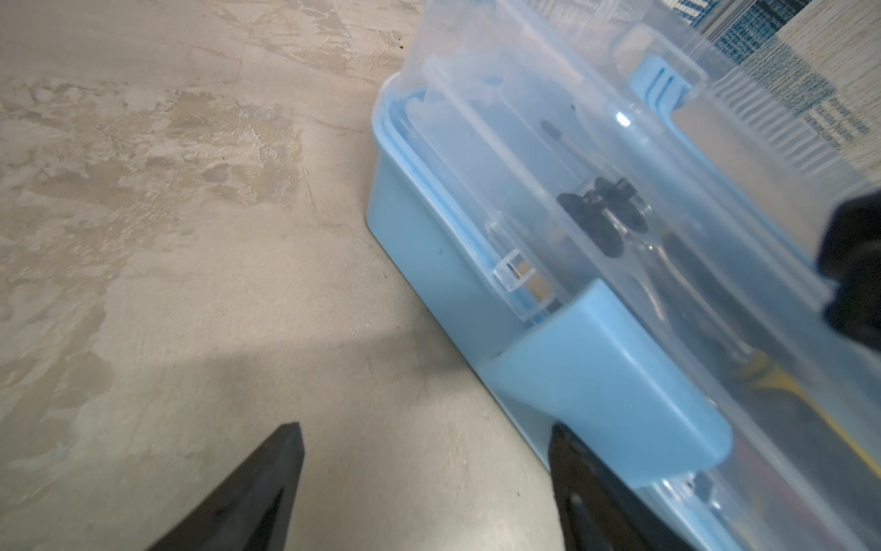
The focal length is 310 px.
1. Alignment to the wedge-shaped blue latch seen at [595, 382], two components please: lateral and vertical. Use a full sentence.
Aiming the tool tip at the wedge-shaped blue latch seen at [595, 382] without moving forward requires 1.9 inches to the right and 0.9 inches up.
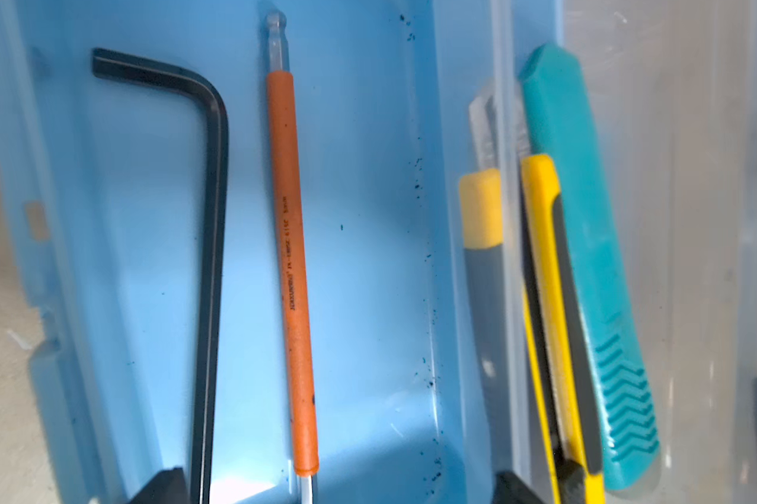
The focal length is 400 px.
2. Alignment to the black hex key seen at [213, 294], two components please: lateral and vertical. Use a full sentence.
Aiming the tool tip at the black hex key seen at [213, 294] without moving forward requires 1.8 inches to the left and 0.3 inches up.
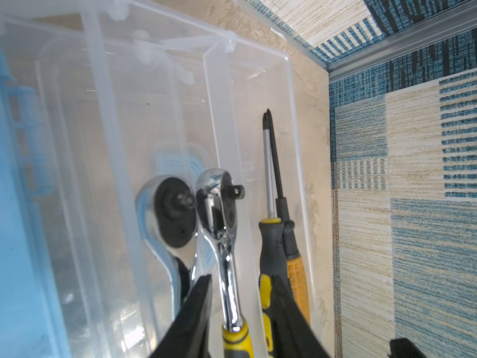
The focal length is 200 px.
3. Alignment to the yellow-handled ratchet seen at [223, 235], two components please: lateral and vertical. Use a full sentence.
Aiming the tool tip at the yellow-handled ratchet seen at [223, 235] without moving forward requires 0.3 inches to the left and 0.6 inches up.
